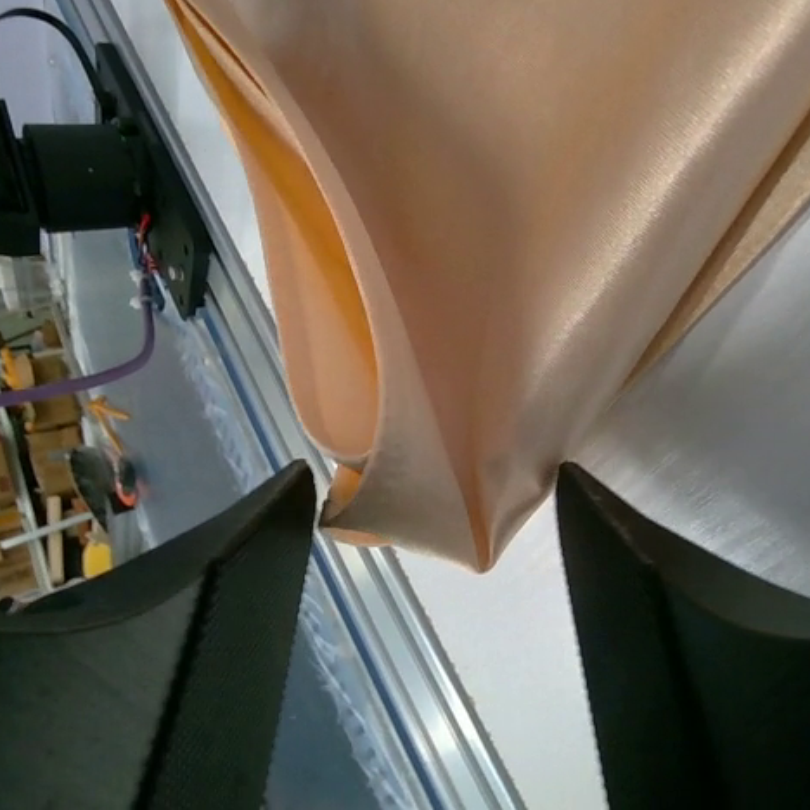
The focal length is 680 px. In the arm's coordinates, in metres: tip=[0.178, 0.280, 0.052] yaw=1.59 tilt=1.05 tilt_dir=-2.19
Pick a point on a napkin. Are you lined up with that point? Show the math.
Napkin: at (580, 187)
Where the gripper would land, going straight down: (438, 473)
Gap right in the image ≈ 0.003 m
Gap up in the image ≈ 0.060 m
Image right, in the arm's axes = (cos(yaw), sin(yaw)) = (cos(1.59), sin(1.59)) = (-0.019, 1.000)
Image up, in the arm's axes = (-sin(yaw), cos(yaw)) = (-1.000, -0.019)
Move = gap right × image right + gap up × image up = 0.003 × (-0.019, 1.000) + 0.060 × (-1.000, -0.019) = (-0.060, 0.002) m
Target = tip + move = (0.178, 0.280) + (-0.060, 0.002) = (0.118, 0.282) m
Distance to move = √((-0.060)² + 0.002²) = 0.060 m
Lined up (within 0.02 m)? 0.060 ≥ 0.02, so no
